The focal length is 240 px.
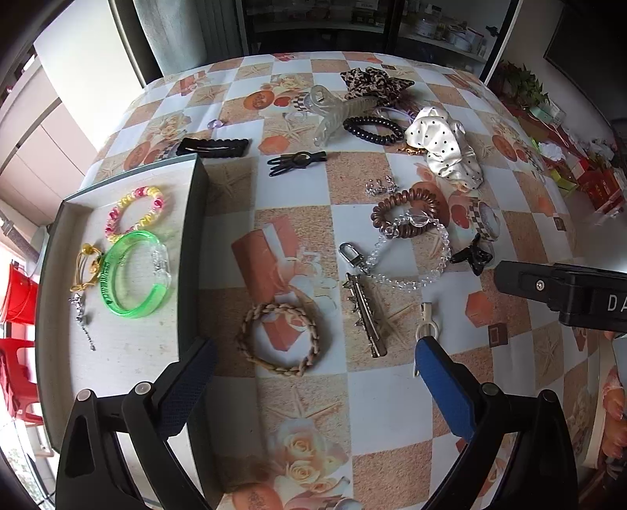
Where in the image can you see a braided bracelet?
(283, 338)

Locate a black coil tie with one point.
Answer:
(372,130)

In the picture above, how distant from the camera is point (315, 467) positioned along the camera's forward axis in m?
0.130

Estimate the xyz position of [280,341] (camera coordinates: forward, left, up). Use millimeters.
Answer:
(162, 25, -51)

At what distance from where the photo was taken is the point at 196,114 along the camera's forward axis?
0.817 feet

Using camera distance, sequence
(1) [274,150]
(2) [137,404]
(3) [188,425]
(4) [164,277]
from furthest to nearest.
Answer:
(1) [274,150] > (4) [164,277] > (3) [188,425] > (2) [137,404]

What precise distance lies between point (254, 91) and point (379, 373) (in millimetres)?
362

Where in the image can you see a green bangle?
(135, 275)

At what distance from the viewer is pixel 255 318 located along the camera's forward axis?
0.163 meters

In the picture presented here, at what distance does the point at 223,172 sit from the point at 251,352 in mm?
167

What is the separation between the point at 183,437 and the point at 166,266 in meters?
0.139

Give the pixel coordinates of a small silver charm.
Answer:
(80, 314)

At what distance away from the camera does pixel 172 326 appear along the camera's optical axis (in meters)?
0.158

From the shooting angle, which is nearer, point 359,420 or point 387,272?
point 359,420

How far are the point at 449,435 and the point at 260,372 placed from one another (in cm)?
15.7

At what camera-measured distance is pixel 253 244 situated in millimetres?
185

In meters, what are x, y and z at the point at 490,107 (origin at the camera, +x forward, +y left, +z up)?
(0.273, -0.310, 0.287)

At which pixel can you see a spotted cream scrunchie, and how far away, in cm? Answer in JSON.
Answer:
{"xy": [447, 147], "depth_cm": 17.4}

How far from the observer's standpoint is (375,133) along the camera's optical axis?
0.233 m

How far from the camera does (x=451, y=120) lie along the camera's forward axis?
18.7 centimetres

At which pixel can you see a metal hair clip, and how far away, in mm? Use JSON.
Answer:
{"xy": [365, 314], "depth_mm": 162}

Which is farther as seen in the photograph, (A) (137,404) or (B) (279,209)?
(B) (279,209)

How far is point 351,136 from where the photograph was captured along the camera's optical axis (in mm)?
229
